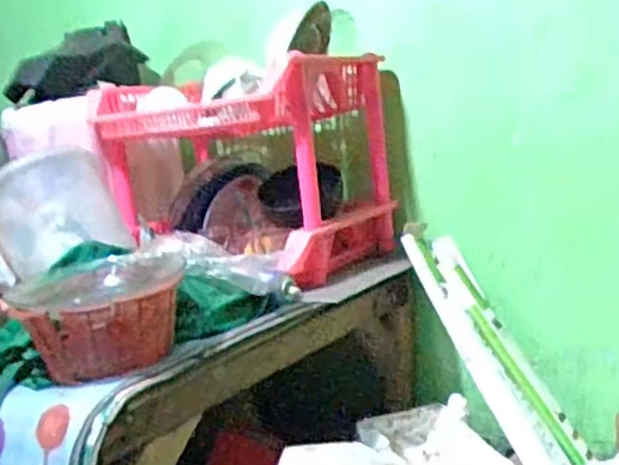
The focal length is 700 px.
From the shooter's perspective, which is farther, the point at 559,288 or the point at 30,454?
the point at 559,288

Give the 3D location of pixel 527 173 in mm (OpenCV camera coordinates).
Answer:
(365, -99, 1175)

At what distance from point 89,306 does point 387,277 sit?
0.59m

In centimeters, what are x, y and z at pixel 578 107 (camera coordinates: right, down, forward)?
(42.5, -19.7, 110.6)

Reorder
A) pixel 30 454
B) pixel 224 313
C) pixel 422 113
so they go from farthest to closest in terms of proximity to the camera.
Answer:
pixel 422 113 → pixel 224 313 → pixel 30 454

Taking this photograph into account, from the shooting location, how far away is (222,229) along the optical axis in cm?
122.4

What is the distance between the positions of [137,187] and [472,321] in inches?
25.06

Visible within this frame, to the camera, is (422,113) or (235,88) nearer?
(235,88)

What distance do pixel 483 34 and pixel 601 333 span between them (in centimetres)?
53.0

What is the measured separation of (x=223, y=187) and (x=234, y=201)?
3.1cm

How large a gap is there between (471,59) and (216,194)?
493mm

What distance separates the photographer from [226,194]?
123.3 centimetres

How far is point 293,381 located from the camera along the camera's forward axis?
1.05m

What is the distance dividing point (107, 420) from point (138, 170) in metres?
0.65

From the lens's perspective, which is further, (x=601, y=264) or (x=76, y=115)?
(x=76, y=115)

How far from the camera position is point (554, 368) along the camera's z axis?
3.924 feet

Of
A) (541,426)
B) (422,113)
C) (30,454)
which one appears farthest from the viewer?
(422,113)

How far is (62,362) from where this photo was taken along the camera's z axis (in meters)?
0.81

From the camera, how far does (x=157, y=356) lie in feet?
2.70

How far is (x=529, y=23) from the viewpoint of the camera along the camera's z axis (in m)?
1.12

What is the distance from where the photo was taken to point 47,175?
4.028 ft

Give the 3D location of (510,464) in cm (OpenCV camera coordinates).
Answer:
(32.7, 37.6, 113.8)

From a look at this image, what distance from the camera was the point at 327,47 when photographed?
1.16 m
